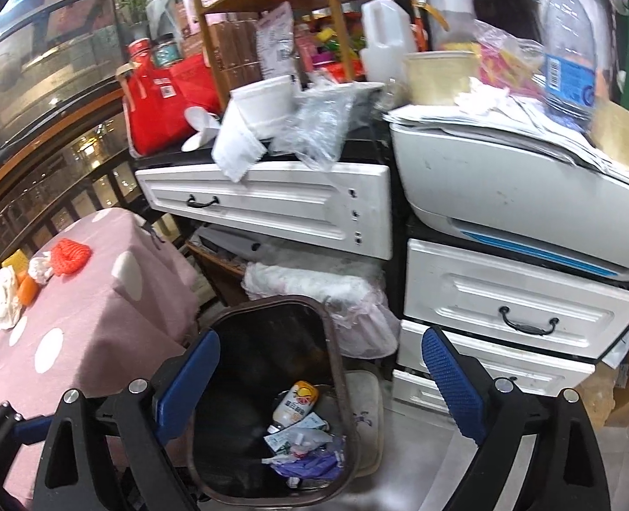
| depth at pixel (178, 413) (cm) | 6.8 |
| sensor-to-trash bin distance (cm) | 30.2 |
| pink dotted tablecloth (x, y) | (101, 316) |
